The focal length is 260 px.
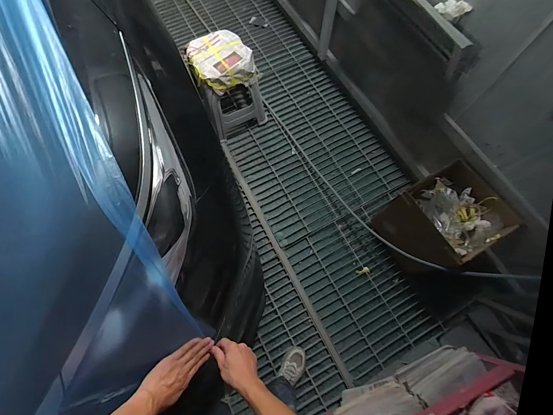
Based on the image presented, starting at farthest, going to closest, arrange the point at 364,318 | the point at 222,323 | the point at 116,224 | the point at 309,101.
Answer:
the point at 309,101, the point at 364,318, the point at 222,323, the point at 116,224

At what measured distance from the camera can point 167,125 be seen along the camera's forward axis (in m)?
0.575

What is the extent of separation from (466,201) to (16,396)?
1483 millimetres

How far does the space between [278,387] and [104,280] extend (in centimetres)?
94.6

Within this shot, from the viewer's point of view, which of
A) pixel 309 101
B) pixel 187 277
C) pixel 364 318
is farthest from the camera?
pixel 309 101

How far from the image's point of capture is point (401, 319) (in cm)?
137.5

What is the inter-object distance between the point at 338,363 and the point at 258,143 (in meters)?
1.303

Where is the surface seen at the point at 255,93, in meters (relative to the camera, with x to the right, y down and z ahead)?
(-0.115, -0.625, 1.451)

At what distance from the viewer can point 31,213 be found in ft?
1.332

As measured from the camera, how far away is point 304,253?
146.2cm

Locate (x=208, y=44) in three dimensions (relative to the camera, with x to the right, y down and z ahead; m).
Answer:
(-0.344, -0.829, 1.339)

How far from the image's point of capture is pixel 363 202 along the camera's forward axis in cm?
156.6

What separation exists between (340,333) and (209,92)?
139.7 cm

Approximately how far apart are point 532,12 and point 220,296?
1.259 metres

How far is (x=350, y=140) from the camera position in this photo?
1690mm

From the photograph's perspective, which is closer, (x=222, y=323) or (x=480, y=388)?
(x=222, y=323)

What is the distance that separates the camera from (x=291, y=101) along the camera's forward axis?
1792 millimetres

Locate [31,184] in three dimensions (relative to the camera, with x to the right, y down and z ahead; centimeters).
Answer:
(-38.3, -3.6, 41.1)

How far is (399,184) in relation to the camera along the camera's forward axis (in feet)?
5.325

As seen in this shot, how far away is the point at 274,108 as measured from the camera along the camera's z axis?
1781 millimetres

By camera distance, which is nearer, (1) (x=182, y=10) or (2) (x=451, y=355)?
(2) (x=451, y=355)

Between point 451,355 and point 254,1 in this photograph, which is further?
point 254,1

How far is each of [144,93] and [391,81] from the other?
4.507ft
